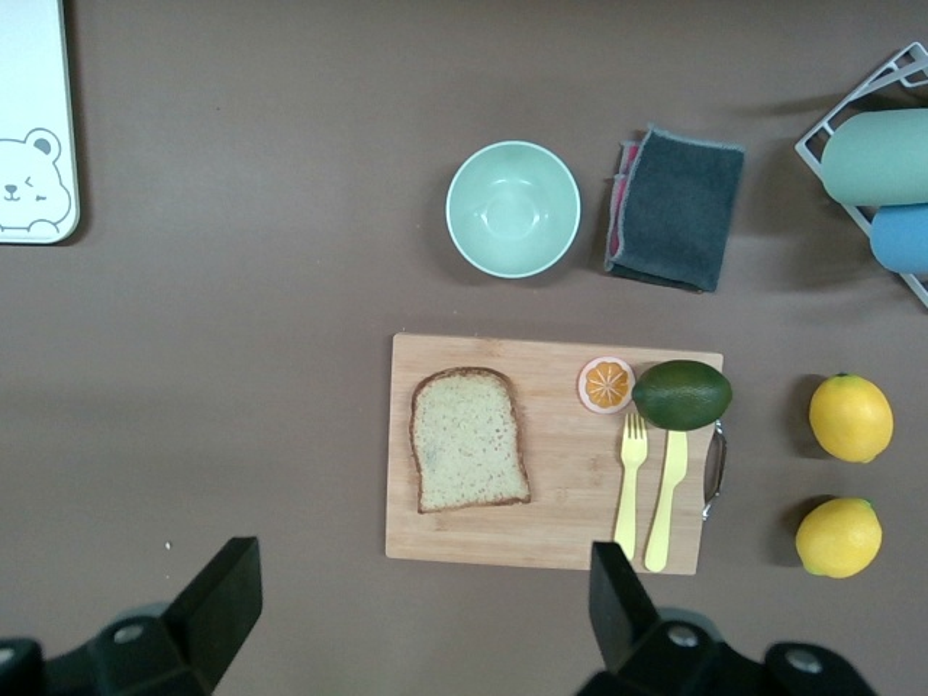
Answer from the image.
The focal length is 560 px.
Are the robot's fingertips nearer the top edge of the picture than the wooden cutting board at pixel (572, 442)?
No.

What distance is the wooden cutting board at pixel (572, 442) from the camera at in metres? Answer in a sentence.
Relative to the camera, the wooden cutting board sits at a depth of 0.571 m.

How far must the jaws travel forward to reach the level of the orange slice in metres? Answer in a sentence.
Along where the gripper points, the separation between its tips and the orange slice is 0.394 m.

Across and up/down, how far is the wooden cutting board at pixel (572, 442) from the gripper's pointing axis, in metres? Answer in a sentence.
The alignment correction needed for the wooden cutting board at pixel (572, 442) in the gripper's own frame is 0.121 m to the right and 0.081 m down.

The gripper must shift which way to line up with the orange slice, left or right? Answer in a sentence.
To reach the orange slice, the hand has to go right.

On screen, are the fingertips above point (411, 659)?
Yes.

